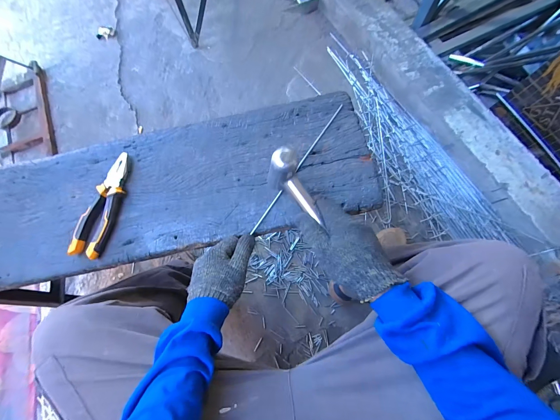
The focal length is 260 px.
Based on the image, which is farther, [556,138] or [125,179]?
[556,138]

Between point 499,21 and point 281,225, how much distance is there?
1.457 meters

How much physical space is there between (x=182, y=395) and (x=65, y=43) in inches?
60.16

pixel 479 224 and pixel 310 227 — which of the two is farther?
pixel 479 224

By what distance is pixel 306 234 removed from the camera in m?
0.371

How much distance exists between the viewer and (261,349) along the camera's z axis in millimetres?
767

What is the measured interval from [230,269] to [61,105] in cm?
117.8

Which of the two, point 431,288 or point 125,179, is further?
point 125,179

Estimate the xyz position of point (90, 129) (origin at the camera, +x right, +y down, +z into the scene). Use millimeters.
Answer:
(-743, -315, 1033)

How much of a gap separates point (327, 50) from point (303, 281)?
2.904 ft

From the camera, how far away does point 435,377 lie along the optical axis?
28.1 centimetres

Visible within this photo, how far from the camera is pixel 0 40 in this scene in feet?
3.923

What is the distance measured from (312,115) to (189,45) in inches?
35.13

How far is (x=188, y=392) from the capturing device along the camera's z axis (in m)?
0.297

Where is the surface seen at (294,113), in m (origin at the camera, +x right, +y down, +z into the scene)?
(0.029, -0.188, 0.515)

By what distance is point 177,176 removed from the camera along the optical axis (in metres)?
0.496

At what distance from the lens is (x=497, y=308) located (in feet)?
1.031

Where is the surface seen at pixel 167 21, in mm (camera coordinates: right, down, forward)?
(-492, -826, 1151)

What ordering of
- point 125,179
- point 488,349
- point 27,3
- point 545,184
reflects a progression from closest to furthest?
point 488,349 → point 125,179 → point 545,184 → point 27,3

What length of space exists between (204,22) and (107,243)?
1.075 metres

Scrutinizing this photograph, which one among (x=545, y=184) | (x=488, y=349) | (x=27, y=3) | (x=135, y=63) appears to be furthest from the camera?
(x=27, y=3)

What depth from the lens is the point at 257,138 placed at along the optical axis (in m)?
0.507

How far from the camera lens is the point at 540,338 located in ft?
1.057
